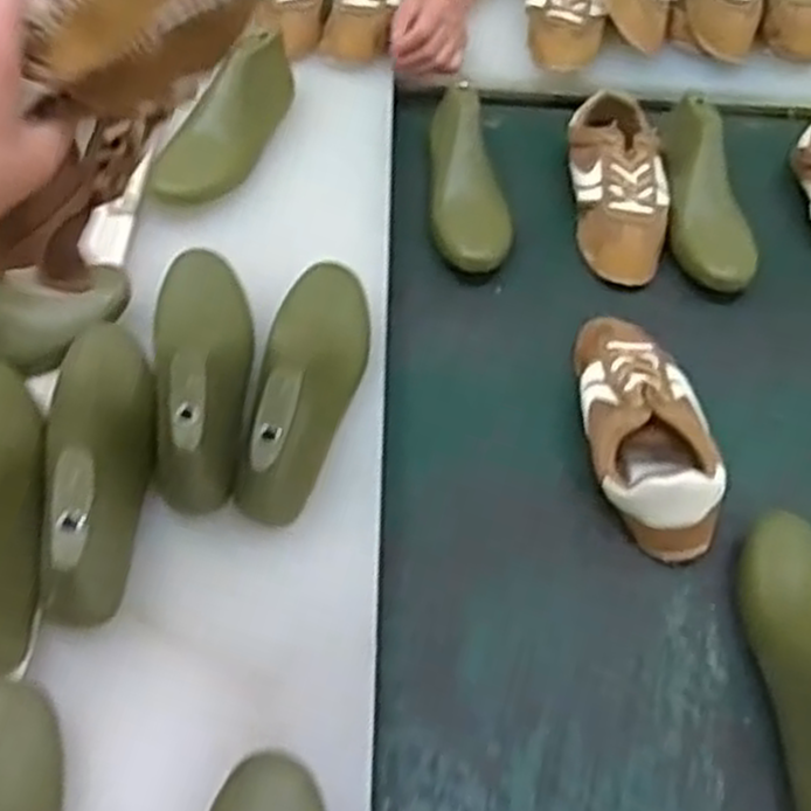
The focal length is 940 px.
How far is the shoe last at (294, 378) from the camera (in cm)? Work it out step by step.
Endpoints: (346, 267), (260, 524)
True span ≈ 20.7 cm
Span in the image = sqrt((346 - 260)^2 + (524 - 267)^2) = 271 px
Depth = focal length * true span / span in the image = 940 * 20.7 / 271 = 71.8 cm
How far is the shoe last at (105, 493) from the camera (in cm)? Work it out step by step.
Endpoints: (103, 322), (90, 629)
True span ≈ 21.8 cm
Span in the image = sqrt((103 - 90)^2 + (629 - 322)^2) = 307 px
Depth = focal length * true span / span in the image = 940 * 21.8 / 307 = 66.7 cm
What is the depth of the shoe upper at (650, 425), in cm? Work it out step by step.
Endpoints: (594, 319), (696, 559)
True span ≈ 21.1 cm
Span in the image = sqrt((696 - 594)^2 + (559 - 319)^2) = 261 px
Depth = focal length * true span / span in the image = 940 * 21.1 / 261 = 76.0 cm
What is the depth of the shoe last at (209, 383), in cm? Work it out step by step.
Endpoints: (201, 249), (201, 516)
True span ≈ 20.3 cm
Span in the image = 516 - 249 = 267 px
Depth = focal length * true span / span in the image = 940 * 20.3 / 267 = 71.5 cm
